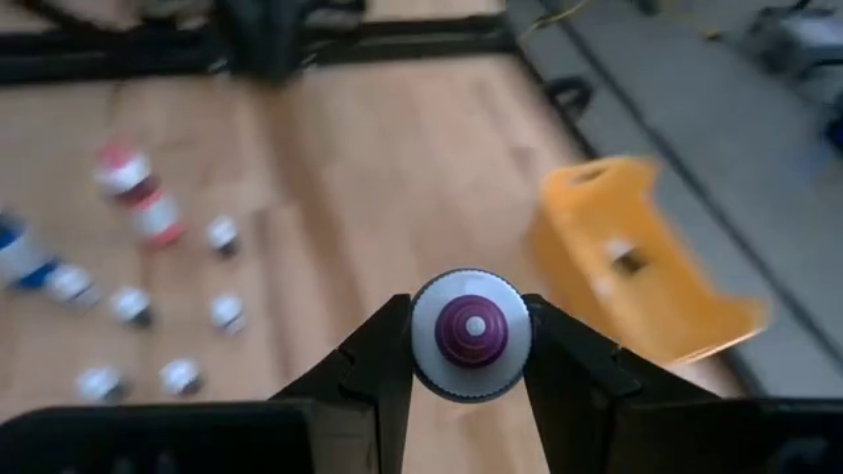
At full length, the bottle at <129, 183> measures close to 0.10 m.
